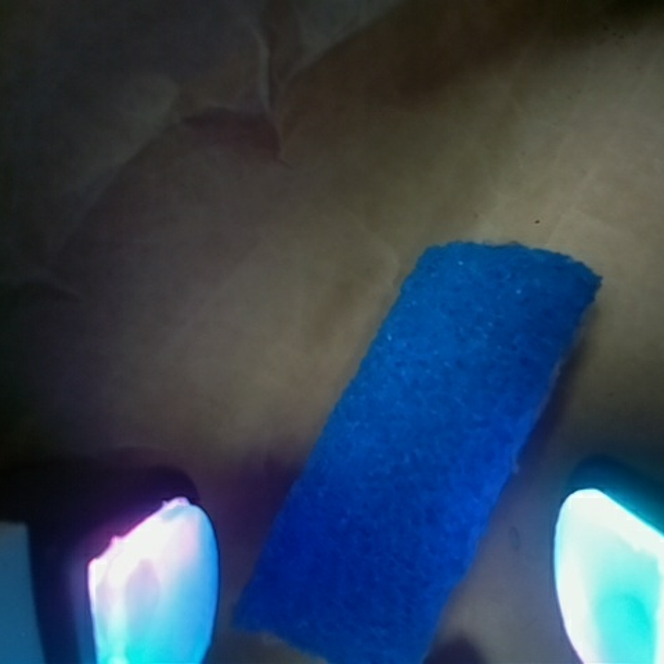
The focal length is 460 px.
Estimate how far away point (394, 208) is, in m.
0.086
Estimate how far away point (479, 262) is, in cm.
6.7
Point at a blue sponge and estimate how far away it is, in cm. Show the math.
Location: (376, 531)
Edge pixels: (335, 408), (500, 489)
Size in the image = √((500 − 335)² + (489 − 408)²) = 184 px
True size ≈ 2.6 cm
Distance from the camera = focal length × true size ÷ size in the image = 460 × 2.6 ÷ 184 = 6.5 cm
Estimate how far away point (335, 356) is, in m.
0.085
